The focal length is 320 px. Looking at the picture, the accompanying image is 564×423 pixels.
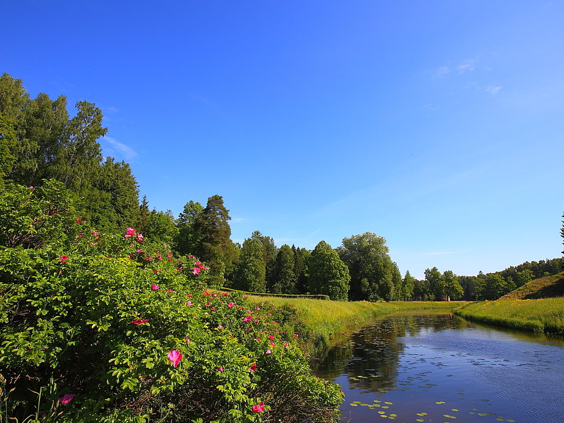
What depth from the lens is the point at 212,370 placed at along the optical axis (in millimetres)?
4253

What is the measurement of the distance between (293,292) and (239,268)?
1573 cm

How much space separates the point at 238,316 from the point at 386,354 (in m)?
13.3

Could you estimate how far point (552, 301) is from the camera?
30300 mm

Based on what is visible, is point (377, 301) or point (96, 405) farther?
point (377, 301)

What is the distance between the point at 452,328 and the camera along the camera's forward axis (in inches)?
1210

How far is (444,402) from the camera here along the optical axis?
9.55 metres

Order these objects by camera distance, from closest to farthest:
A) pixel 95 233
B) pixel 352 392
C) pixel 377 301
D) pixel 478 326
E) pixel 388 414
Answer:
1. pixel 95 233
2. pixel 388 414
3. pixel 352 392
4. pixel 478 326
5. pixel 377 301

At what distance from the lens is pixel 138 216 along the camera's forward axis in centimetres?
4840

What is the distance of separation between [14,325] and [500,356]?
783 inches

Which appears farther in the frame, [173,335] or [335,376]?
[335,376]

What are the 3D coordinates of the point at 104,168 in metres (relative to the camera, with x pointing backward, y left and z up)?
(-36.26, 20.75, 5.02)

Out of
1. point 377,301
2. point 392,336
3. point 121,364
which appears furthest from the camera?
point 377,301

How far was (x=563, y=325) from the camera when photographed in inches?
907

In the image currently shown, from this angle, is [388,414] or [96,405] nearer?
[96,405]

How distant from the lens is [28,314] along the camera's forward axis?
12.9 feet

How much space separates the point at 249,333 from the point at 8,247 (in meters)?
4.29

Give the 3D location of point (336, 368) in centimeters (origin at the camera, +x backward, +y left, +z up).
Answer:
(-1348, -226, -660)

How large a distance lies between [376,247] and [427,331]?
143 ft

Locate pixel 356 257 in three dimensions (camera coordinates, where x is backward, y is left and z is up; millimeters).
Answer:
(-73266, -16851, -10538)

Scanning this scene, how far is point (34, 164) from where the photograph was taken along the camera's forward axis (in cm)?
2843

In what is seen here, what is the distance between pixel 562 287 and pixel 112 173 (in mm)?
65100

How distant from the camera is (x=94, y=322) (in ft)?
10.8
